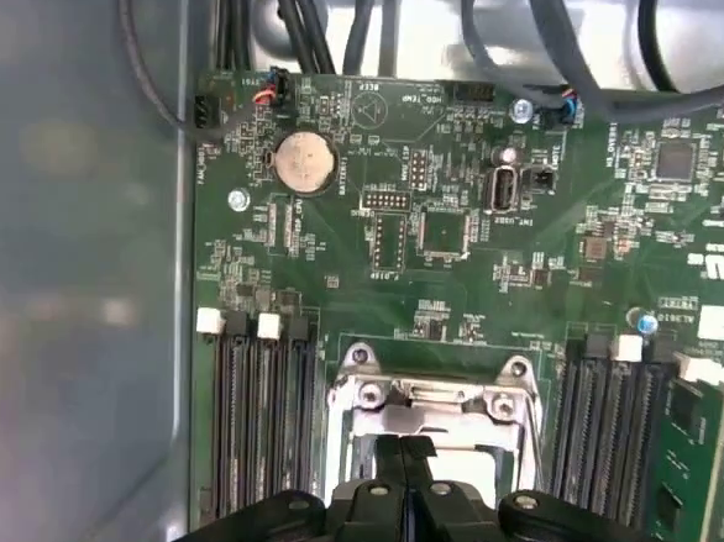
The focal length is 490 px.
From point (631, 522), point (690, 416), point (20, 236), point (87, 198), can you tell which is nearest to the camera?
point (20, 236)

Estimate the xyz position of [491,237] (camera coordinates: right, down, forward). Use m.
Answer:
(0.045, -0.012, 0.169)

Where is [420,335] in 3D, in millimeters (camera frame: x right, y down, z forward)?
(21, 23, 176)

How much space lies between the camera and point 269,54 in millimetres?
184

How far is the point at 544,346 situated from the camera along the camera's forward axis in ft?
0.565

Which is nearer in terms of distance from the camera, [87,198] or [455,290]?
[87,198]

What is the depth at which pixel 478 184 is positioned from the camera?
167mm

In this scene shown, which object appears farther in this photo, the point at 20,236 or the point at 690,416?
the point at 690,416

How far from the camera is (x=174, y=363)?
177 mm

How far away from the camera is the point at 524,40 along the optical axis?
0.562 ft

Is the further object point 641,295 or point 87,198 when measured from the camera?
point 641,295

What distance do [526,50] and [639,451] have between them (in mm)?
149

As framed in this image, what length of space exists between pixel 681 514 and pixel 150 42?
21.8 cm

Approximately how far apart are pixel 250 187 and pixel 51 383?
8.8cm

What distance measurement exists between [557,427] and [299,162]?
130 millimetres

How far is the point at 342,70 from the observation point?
178 millimetres

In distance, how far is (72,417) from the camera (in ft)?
0.405

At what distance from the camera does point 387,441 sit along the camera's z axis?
144 mm

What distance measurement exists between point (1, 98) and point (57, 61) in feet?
0.062

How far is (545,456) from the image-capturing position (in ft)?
0.576

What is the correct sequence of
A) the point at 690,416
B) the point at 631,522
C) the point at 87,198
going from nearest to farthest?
the point at 87,198, the point at 690,416, the point at 631,522

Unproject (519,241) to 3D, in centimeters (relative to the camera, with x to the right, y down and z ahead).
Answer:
(5.5, -1.0, 16.8)
